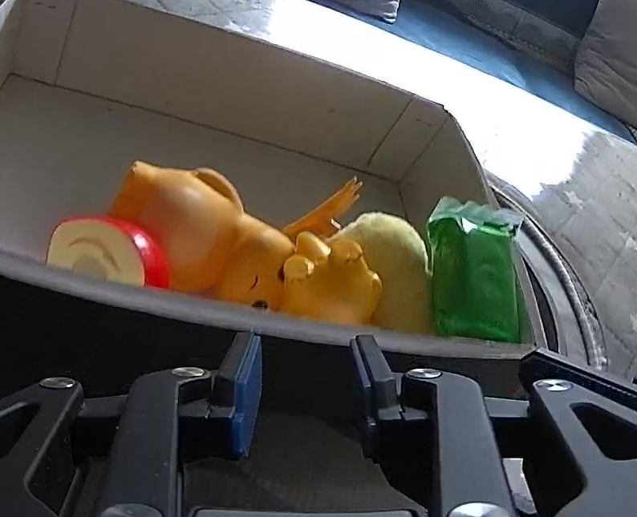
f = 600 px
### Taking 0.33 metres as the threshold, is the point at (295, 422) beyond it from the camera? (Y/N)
N.

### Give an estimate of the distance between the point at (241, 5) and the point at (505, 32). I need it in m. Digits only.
1.583

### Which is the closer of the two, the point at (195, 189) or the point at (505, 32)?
point at (195, 189)

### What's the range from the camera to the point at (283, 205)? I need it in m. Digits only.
0.347

